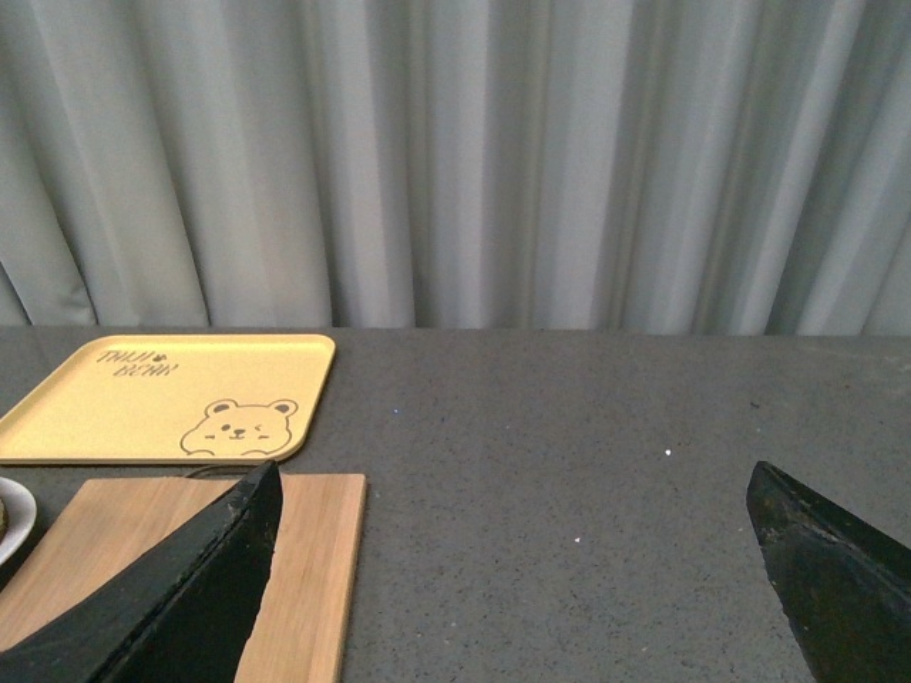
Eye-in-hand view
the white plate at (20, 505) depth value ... 455 millimetres
